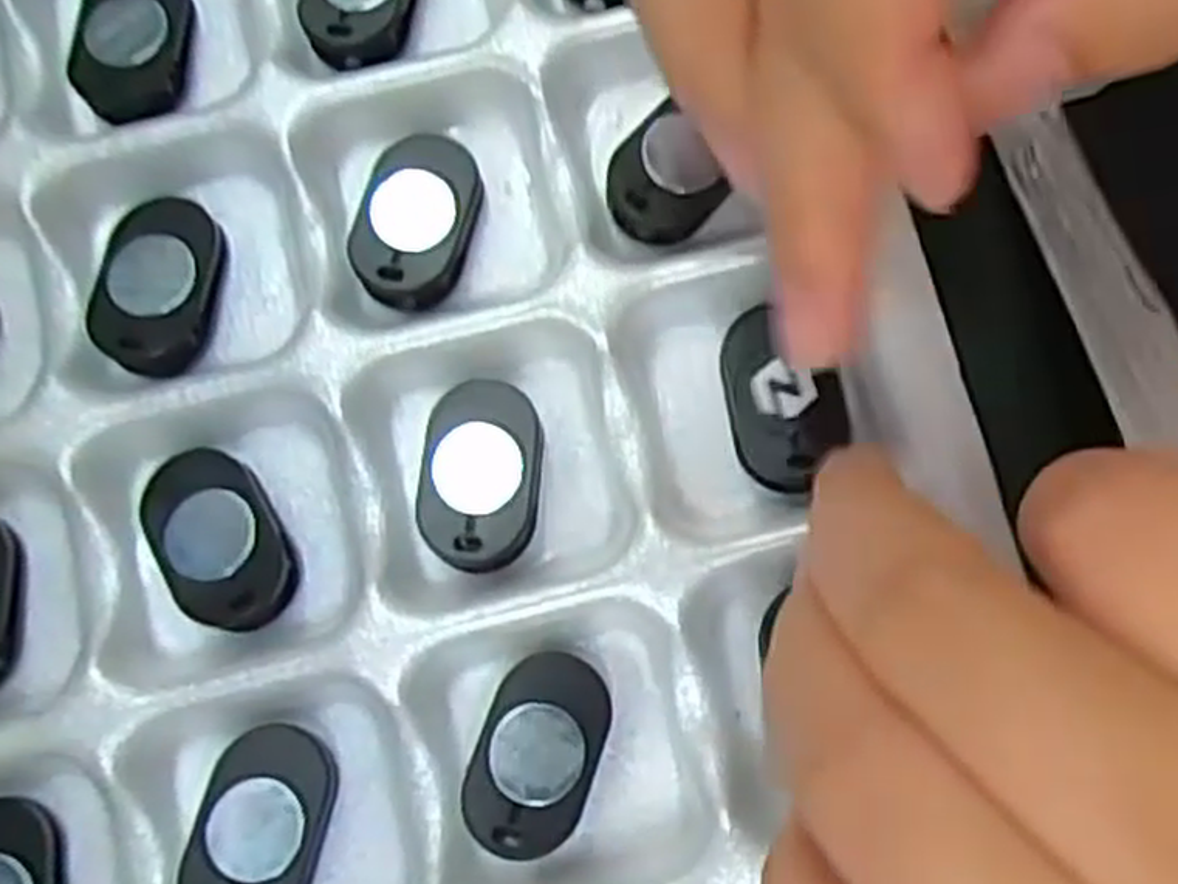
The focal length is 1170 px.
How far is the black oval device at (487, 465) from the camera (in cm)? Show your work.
Opposite edges: (492, 380), (468, 573)
Real size ≈ 2.9 cm
Apparent size = √((492 − 468)² + (573 − 380)²) = 194 px
Distance = focal length × real size ÷ apparent size = 1170 × 2.9 ÷ 194 = 17.5 cm
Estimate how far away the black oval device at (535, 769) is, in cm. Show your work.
Opposite edges: (571, 653), (503, 858)
Real size ≈ 3.1 cm
Apparent size = √((571 − 503)² + (858 − 653)²) = 216 px
Distance = focal length × real size ÷ apparent size = 1170 × 3.1 ÷ 216 = 16.8 cm
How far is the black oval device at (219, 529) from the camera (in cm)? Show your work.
Opposite edges: (175, 456), (261, 628)
Real size ≈ 3.0 cm
Apparent size = √((261 − 175)² + (628 − 456)²) = 192 px
Distance = focal length × real size ÷ apparent size = 1170 × 3.0 ÷ 192 = 18.3 cm
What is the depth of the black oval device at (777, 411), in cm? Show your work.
Opposite edges: (767, 303), (767, 490)
Real size ≈ 2.9 cm
Apparent size = 490 − 303 = 187 px
Distance = focal length × real size ÷ apparent size = 1170 × 2.9 ÷ 187 = 18.1 cm
